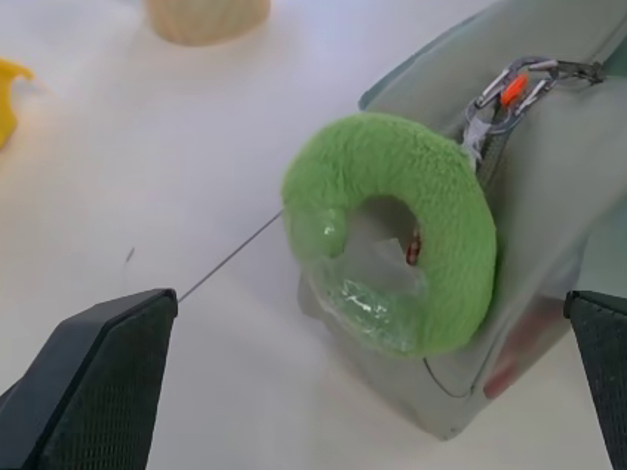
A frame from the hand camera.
d(the metal clip at column 510, row 89, the spot at column 583, row 67): 24 millimetres
farther of the spot at column 528, row 279 and the spot at column 153, row 404: the spot at column 528, row 279
nearest to cam (the spot at column 18, row 441|the metal clip at column 510, row 89): the spot at column 18, row 441
the spot at column 436, row 340 camera range: 170 millimetres
sensor-to-spot at column 135, row 365 distance: 82 millimetres
